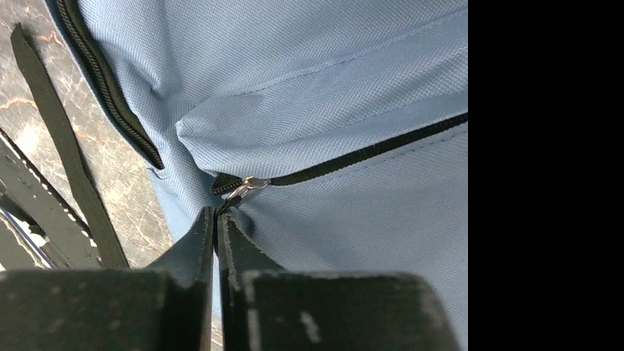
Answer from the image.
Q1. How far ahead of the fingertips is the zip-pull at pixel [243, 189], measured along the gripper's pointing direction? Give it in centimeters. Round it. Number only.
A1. 1

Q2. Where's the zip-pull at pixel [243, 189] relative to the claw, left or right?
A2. right

